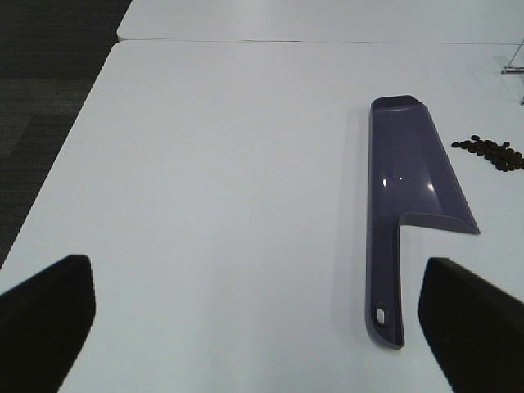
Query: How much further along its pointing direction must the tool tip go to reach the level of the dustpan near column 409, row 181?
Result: 323 mm
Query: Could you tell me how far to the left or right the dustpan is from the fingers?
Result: Right by 173 mm
